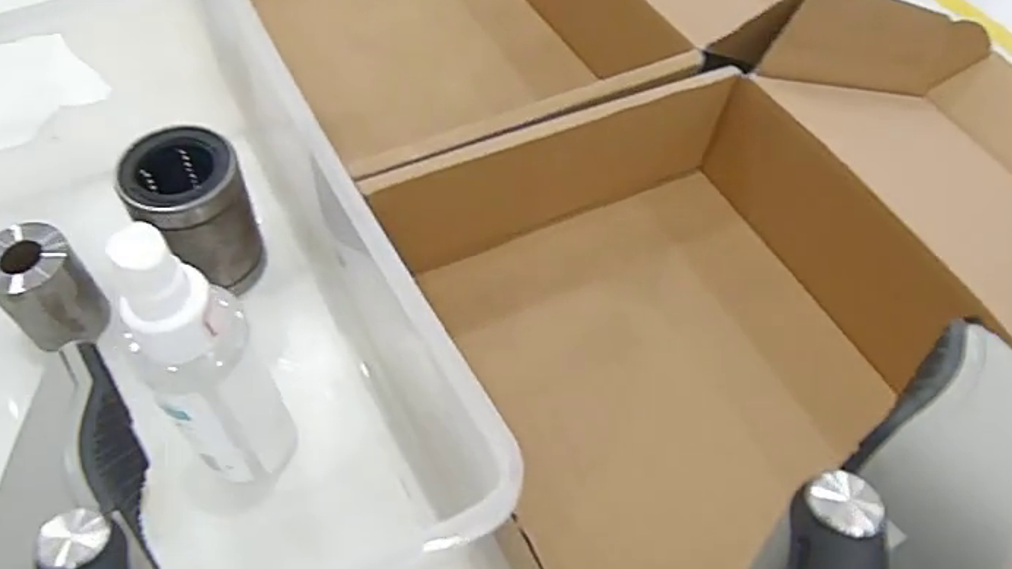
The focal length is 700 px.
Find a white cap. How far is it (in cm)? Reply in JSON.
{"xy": [160, 291], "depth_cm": 20.1}
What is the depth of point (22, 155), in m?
0.356
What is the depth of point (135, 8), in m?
0.329
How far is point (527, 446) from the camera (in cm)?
31.2
